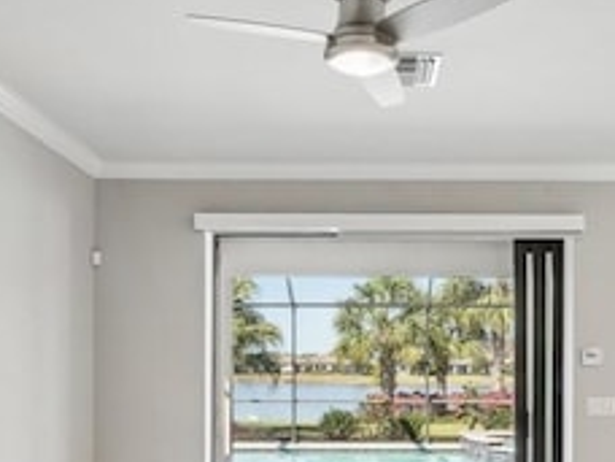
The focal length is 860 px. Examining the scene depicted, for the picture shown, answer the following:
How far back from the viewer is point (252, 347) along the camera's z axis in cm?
1285

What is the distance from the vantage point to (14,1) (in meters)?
3.41

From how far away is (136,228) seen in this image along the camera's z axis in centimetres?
585

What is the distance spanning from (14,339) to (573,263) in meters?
3.45

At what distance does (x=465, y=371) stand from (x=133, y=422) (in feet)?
27.1

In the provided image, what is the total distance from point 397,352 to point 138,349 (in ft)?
25.7

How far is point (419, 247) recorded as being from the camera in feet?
29.6

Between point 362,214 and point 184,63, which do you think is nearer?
point 184,63

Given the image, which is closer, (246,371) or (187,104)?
(187,104)

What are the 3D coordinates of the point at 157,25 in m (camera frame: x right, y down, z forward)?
(-0.57, -0.77, 3.57)

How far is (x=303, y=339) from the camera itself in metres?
12.9

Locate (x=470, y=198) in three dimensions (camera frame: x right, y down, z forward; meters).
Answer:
(1.10, -0.20, 5.74)

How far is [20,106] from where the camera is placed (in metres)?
4.59

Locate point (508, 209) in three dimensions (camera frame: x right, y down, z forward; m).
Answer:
(1.35, -0.13, 5.70)

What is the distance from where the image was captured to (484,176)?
5708 millimetres

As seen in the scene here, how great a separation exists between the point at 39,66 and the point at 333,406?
971 centimetres

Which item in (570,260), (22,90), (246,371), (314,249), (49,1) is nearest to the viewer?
(49,1)

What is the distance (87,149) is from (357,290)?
7.74 meters

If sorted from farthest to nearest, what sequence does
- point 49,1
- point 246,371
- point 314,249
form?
point 246,371
point 314,249
point 49,1

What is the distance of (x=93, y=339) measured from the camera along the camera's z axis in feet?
18.8

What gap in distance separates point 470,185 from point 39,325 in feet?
9.34

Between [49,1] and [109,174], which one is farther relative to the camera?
[109,174]

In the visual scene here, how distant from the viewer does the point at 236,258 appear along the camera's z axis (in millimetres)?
8803
